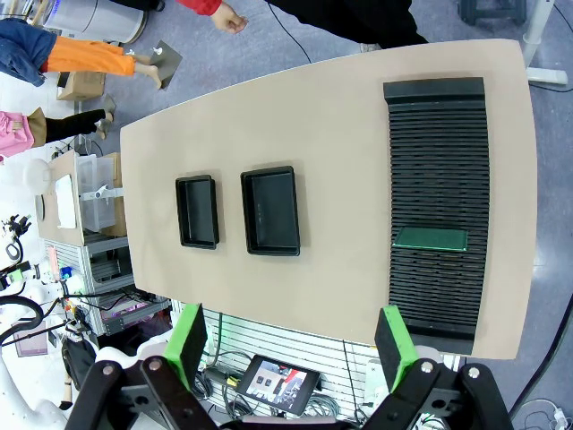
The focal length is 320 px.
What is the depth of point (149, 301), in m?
2.334
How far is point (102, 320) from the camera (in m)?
1.835
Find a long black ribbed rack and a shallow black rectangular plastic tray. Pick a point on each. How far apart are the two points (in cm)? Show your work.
Long black ribbed rack: pixel (439, 121), depth ~ 49.1 cm
Shallow black rectangular plastic tray: pixel (269, 192), depth ~ 72.2 cm
Gap across the image ~ 31.9 cm
Depth gap = 72.2 - 49.1 = 23.1 cm
Straight-line distance = sqrt(gap across the image**2 + depth gap**2) = sqrt(31.9**2 + 23.1**2) = 39.4 cm
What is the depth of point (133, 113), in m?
2.397
